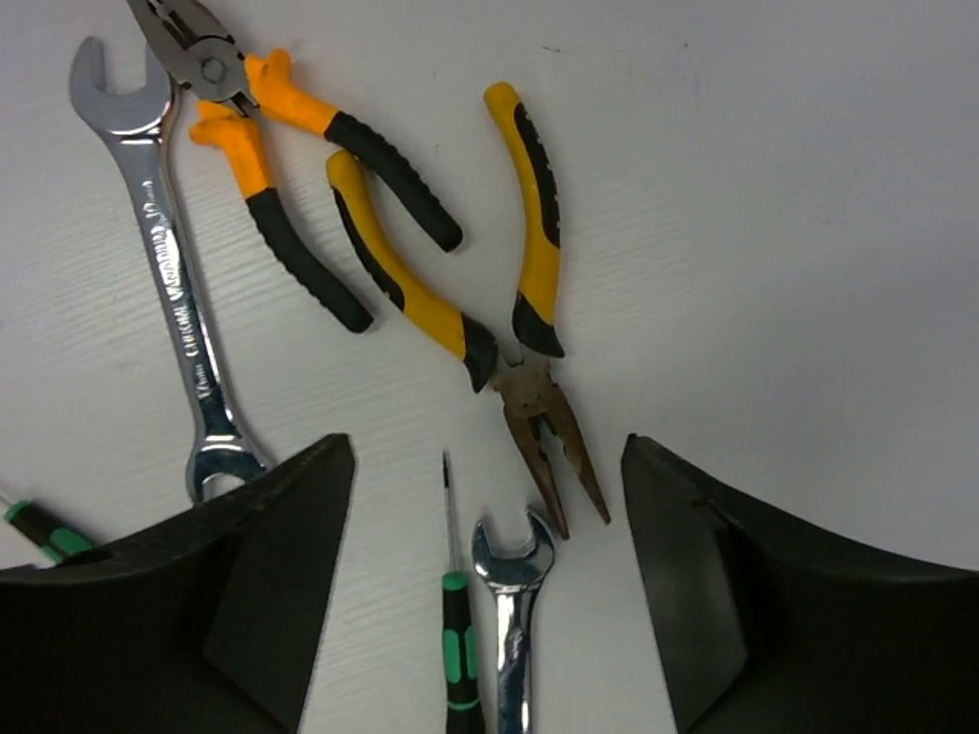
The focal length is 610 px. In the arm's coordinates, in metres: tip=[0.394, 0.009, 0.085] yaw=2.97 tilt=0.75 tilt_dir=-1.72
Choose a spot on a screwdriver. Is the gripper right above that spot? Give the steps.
Screwdriver: at (455, 643)
Where the gripper would land: (492, 398)
Offset right in the image: about -0.015 m
Offset up in the image: about -0.093 m
Image right, in the arm's axes = (cos(yaw), sin(yaw)) = (cos(2.97), sin(2.97)) = (-0.985, 0.171)
Image up, in the arm's axes = (-sin(yaw), cos(yaw)) = (-0.171, -0.985)
Move = offset right * image right + offset up * image up = -0.015 * (-0.985, 0.171) + (-0.093) * (-0.171, -0.985) = (0.031, 0.089) m
Goal = tip + move = (0.394, 0.009) + (0.031, 0.089) = (0.425, 0.098) m
Distance to move = sqrt(0.031^2 + 0.089^2) = 0.094 m
Lined up (within 0.02 m)? 0.094 >= 0.02, so no
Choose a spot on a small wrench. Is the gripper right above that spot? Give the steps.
Small wrench: at (513, 574)
Where the gripper would land: (492, 398)
Offset right in the image: about 0.007 m
Offset up in the image: about -0.068 m
Image right, in the arm's axes = (cos(yaw), sin(yaw)) = (cos(2.97), sin(2.97)) = (-0.985, 0.171)
Image up, in the arm's axes = (-sin(yaw), cos(yaw)) = (-0.171, -0.985)
Move = offset right * image right + offset up * image up = 0.007 * (-0.985, 0.171) + (-0.068) * (-0.171, -0.985) = (0.005, 0.068) m
Goal = tip + move = (0.394, 0.009) + (0.005, 0.068) = (0.399, 0.077) m
Distance to move = sqrt(0.005^2 + 0.068^2) = 0.068 m
Lined up (within 0.02 m)? 0.068 >= 0.02, so no
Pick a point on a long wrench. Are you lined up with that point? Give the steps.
Long wrench: at (176, 291)
Where the gripper would land: (492, 398)
Offset right in the image: about -0.118 m
Offset up in the image: about 0.041 m
Image right, in the arm's axes = (cos(yaw), sin(yaw)) = (cos(2.97), sin(2.97)) = (-0.985, 0.171)
Image up, in the arm's axes = (-sin(yaw), cos(yaw)) = (-0.171, -0.985)
Move = offset right * image right + offset up * image up = -0.118 * (-0.985, 0.171) + 0.041 * (-0.171, -0.985) = (0.109, -0.061) m
Goal = tip + move = (0.394, 0.009) + (0.109, -0.061) = (0.503, -0.052) m
Distance to move = sqrt(0.109^2 + (-0.061)^2) = 0.125 m
Lined up (within 0.02 m)? 0.125 >= 0.02, so no
